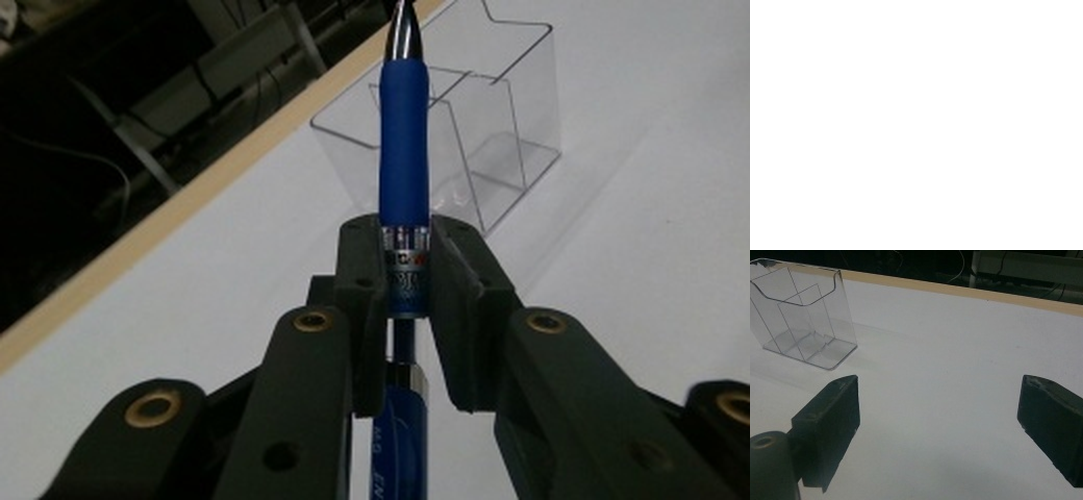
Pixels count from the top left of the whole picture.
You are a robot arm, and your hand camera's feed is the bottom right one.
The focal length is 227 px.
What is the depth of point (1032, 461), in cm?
19.1
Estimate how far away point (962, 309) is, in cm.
38.0
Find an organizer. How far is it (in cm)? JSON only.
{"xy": [788, 313], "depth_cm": 23.2}
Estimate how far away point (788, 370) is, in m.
0.280
